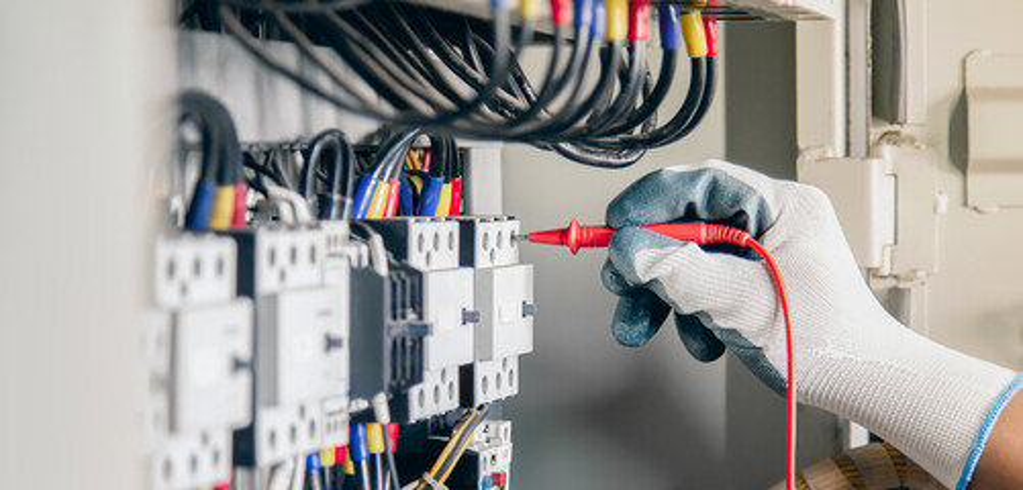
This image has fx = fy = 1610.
The camera sees pixel (x=621, y=229) at a depth of 94.6 cm.
In this photo, of pixel (x=319, y=258) and the red test lead @ (x=664, y=229), the one closer to the camera is pixel (x=319, y=258).
Pixel (x=683, y=270) is at a depth of 96.3 cm.
Along the camera's viewing axis, pixel (x=139, y=5) is 66.0 cm out.
As the crow flies, pixel (x=621, y=229) to pixel (x=139, y=5) is 37.0 cm.
